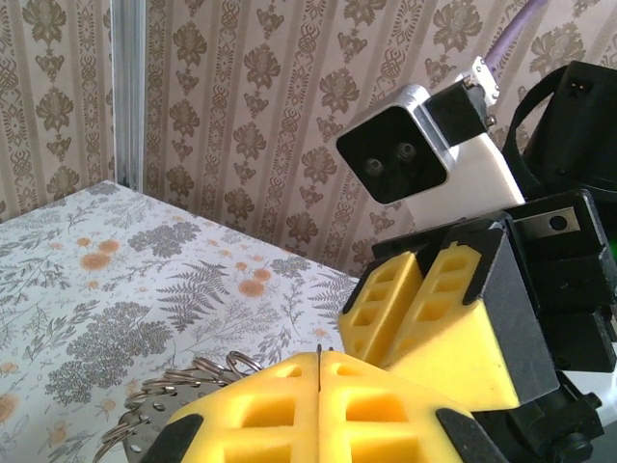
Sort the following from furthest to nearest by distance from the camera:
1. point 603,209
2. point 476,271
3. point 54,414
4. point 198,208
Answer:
point 198,208 → point 54,414 → point 603,209 → point 476,271

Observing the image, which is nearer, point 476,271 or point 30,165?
point 476,271

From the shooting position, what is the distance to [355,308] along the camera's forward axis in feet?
0.490

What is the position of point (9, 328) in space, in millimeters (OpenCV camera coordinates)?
(-356, 113, 437)

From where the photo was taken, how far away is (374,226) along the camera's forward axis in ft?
2.309

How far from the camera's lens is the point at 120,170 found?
31.33 inches

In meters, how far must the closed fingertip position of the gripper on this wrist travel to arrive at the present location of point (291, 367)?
0.014

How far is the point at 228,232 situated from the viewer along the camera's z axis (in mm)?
716

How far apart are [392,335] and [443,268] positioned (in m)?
0.031

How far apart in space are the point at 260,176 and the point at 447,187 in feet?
1.933

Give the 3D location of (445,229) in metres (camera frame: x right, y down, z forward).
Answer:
(0.060, -0.001, 0.169)

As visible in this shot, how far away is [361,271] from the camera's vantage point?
759 mm

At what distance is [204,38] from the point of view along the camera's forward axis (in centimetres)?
64.9

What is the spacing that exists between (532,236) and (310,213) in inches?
23.22

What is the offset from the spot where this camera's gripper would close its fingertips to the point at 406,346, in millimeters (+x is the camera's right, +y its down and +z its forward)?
(27, 1, 20)

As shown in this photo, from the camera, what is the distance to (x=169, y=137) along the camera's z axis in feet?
2.495

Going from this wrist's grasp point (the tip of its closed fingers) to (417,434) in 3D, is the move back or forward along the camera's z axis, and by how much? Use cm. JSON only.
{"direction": "back", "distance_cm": 3.6}

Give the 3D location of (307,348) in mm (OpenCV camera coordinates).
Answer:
(-7, 162, 523)

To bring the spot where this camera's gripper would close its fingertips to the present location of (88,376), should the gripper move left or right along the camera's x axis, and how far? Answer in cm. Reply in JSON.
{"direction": "left", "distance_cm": 25.0}

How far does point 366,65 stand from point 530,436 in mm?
530

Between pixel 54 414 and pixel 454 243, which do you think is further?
pixel 54 414

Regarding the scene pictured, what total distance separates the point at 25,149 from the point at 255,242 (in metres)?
0.398

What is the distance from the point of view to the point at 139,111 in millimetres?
743

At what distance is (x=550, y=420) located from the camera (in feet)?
1.152

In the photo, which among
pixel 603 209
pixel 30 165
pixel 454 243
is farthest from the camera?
pixel 30 165

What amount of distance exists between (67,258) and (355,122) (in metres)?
0.553
